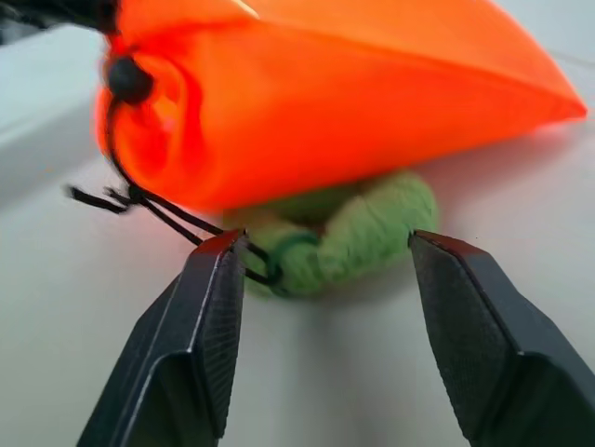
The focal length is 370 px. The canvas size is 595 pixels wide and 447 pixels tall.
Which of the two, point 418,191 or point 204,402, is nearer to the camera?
point 204,402

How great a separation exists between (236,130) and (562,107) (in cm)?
13.7

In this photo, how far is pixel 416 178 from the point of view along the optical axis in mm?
134

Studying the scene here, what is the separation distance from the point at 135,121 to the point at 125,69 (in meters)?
0.016

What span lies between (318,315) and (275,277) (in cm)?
1.9

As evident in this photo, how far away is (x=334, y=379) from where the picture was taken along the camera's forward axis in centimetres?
10.1

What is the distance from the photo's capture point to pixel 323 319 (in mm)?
119

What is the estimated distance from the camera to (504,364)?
5.9 cm

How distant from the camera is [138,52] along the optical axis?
0.366 ft

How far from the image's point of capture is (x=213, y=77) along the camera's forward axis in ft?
0.350

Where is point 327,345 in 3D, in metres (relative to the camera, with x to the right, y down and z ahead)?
(0.010, 0.038, 0.112)

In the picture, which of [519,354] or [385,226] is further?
[385,226]

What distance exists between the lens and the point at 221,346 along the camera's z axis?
0.228ft

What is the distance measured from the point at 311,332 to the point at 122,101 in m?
0.094

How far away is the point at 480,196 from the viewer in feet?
0.482

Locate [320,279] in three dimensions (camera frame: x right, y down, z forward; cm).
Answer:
(0.8, 1.9, 12.0)

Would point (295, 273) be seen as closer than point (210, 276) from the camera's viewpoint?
No

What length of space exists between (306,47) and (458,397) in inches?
3.68

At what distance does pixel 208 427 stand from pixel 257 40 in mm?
95

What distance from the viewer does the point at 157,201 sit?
0.443 feet

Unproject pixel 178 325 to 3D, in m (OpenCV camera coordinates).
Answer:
(-0.020, 0.018, 0.062)
